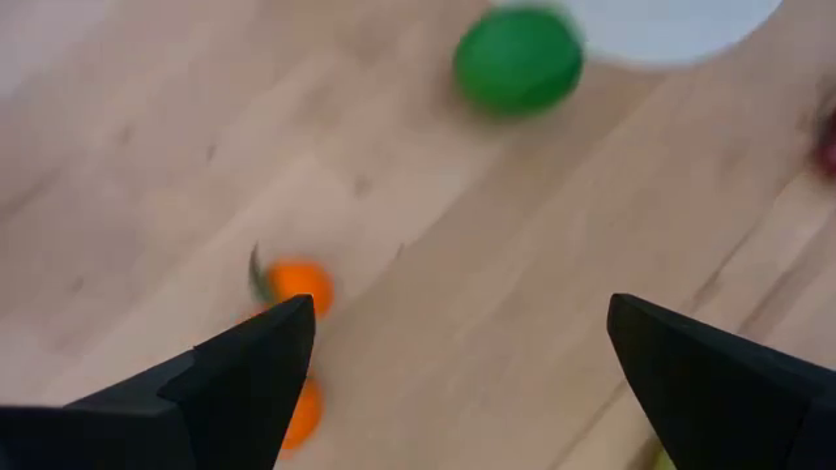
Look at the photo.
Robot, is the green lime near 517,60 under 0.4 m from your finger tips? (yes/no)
yes

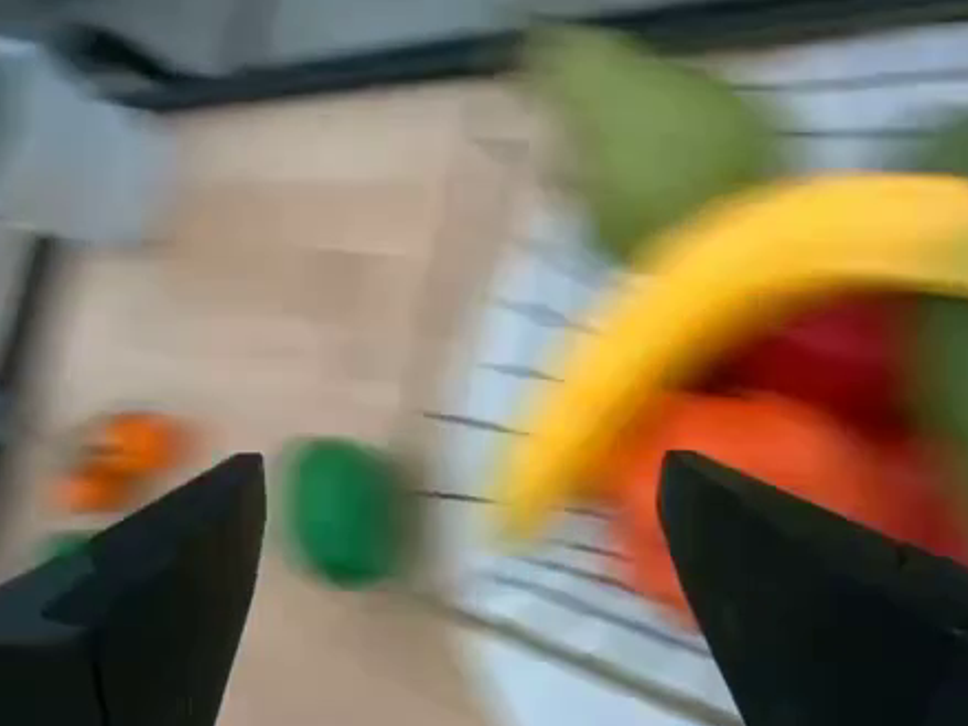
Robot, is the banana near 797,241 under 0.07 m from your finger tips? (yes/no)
no

